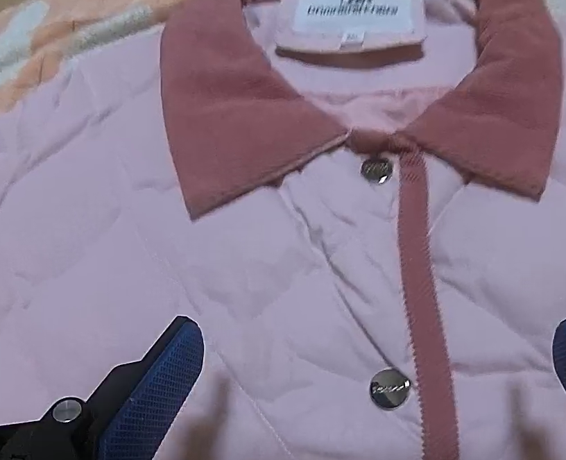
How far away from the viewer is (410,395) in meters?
0.133

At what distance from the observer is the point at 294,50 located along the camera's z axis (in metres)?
0.224

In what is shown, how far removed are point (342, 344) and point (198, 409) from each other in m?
0.058

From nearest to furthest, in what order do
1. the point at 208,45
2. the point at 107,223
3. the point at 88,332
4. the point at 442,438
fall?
the point at 442,438
the point at 88,332
the point at 107,223
the point at 208,45

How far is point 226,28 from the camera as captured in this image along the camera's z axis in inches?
8.85

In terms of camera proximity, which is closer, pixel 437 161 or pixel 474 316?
pixel 474 316

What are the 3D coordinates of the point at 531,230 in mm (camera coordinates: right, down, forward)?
(100, 1, 152)

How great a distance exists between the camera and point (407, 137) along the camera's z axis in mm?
181

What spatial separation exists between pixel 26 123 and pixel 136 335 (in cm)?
17.1

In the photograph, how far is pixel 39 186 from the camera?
20.6cm

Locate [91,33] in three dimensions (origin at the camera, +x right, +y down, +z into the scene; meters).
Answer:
(-0.169, -0.156, 0.306)

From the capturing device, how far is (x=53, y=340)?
0.163 meters

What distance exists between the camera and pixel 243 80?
206mm

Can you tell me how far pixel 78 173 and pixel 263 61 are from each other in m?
0.114

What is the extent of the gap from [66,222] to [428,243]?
0.167 m

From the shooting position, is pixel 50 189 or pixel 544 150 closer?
pixel 544 150

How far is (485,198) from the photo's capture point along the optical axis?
6.41 inches

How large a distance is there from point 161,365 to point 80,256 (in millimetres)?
109

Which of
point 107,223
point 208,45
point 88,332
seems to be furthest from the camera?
point 208,45

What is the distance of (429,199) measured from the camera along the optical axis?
0.168 m

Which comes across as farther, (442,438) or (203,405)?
(203,405)

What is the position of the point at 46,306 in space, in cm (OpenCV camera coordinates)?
(-10.9, 3.5, 17.1)

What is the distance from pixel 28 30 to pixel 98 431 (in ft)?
1.432
